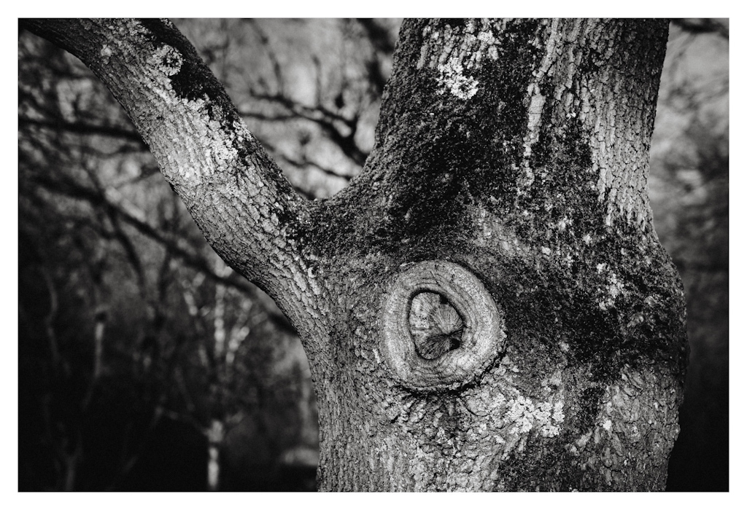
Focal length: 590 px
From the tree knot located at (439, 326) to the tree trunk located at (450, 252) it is 7 cm.
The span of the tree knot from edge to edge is 12 cm.
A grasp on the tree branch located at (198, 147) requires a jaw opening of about 10 cm.
